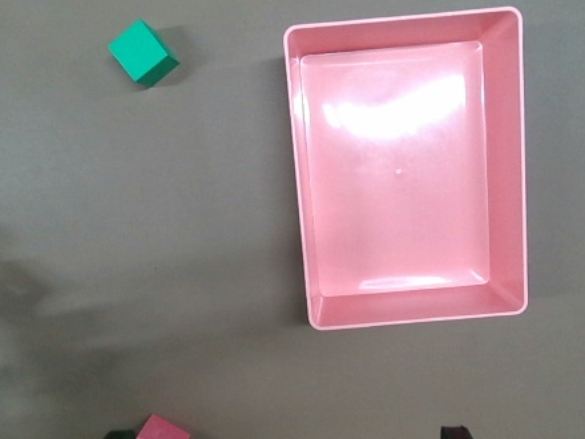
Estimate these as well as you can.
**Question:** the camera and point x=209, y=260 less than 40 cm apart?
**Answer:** No.

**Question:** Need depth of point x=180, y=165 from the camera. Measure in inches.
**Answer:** 25.7 in.

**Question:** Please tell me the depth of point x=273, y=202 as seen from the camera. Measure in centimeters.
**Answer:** 64.9 cm.

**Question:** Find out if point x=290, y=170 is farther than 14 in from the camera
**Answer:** Yes.

